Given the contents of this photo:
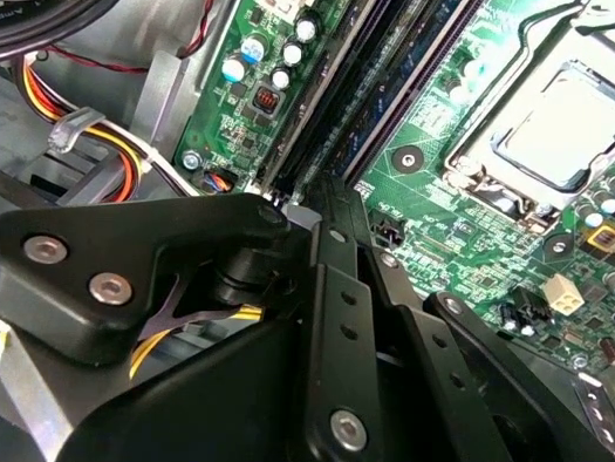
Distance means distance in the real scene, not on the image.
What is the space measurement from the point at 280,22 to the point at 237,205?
7.1cm

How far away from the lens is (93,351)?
7.0cm

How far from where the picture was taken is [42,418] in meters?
0.068

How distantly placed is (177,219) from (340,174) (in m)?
0.091

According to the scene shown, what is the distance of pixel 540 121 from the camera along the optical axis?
0.160 meters

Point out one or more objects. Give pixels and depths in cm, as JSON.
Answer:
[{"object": "processor socket", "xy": [564, 120], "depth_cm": 15.9}]

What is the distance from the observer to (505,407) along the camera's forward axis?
102 mm

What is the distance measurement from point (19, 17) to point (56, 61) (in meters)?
0.083

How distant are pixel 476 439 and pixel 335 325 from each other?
2.9 cm

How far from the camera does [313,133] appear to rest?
0.168 m

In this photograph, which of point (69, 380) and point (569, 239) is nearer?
point (69, 380)

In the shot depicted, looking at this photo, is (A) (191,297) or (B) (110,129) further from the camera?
(B) (110,129)

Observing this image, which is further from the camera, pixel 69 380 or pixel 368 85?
pixel 368 85

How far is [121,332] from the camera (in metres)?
0.070

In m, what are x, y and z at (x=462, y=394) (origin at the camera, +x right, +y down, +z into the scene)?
(0.028, 0.029, 0.083)

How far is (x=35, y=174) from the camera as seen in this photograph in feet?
0.664

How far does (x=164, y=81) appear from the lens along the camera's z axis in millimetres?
175

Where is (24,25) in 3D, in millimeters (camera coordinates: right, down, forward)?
(-68, -49, 109)
